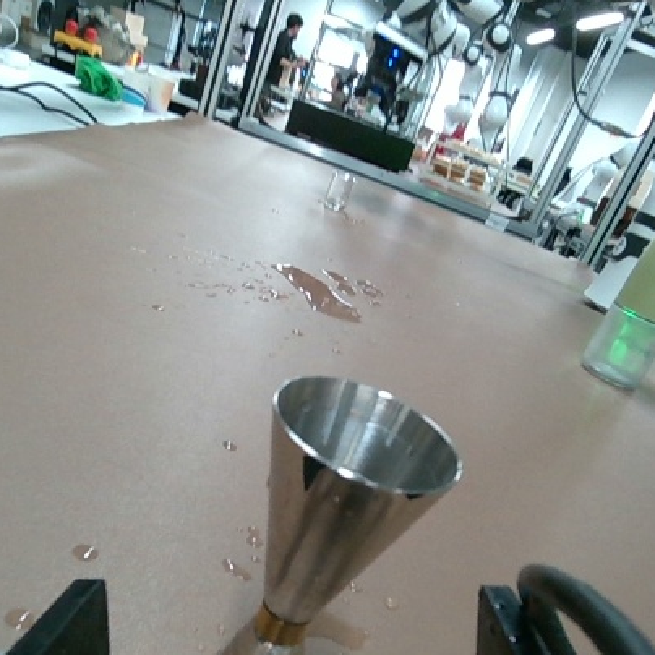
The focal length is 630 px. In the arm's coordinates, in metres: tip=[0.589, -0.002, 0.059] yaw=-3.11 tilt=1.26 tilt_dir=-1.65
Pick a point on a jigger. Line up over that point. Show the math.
Jigger: pixel (357, 493)
Where the gripper would land: (284, 635)
Error right in the image ≈ -0.001 m
Error up in the image ≈ -0.016 m (measured parallel to the ground, though from here the point appears above the landing spot)
Image right, in the arm's axes = (cos(yaw), sin(yaw)) = (cos(-3.11), sin(-3.11)) = (-1.000, -0.032)
Image up, in the arm's axes = (-sin(yaw), cos(yaw)) = (0.032, -1.000)
Move = error right × image right + error up × image up = -0.001 × (-1.000, -0.032) + (-0.016) × (0.032, -1.000) = (0.000, 0.016) m
Goal = tip + move = (0.589, -0.002) + (0.000, 0.016) = (0.589, 0.014) m
Length of the move = √(0.000² + 0.016²) = 0.016 m
Lined up before moving (within 0.02 m)? 0.016 < 0.02, so yes
